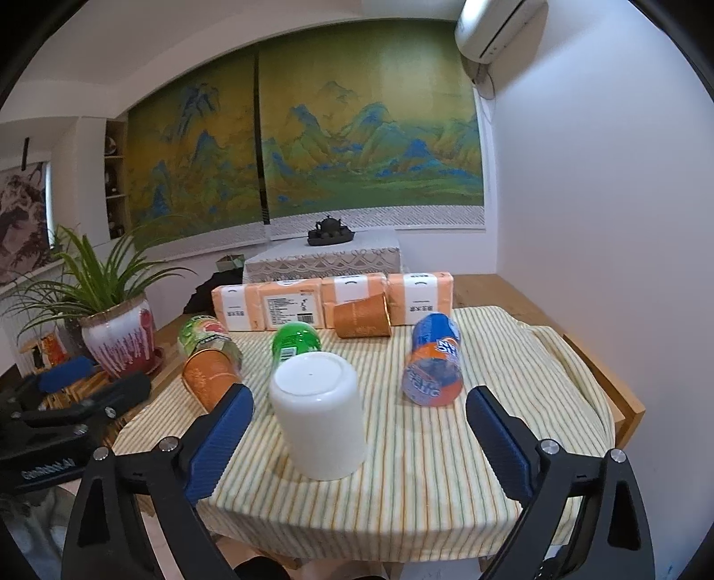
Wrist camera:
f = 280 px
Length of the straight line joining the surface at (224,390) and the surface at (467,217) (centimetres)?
Just about 178 cm.
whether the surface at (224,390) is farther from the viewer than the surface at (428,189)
No
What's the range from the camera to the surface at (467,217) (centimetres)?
About 165 cm.
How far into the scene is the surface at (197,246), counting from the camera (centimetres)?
Estimated at 188 cm.
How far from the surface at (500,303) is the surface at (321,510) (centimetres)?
My estimate is 137 cm.
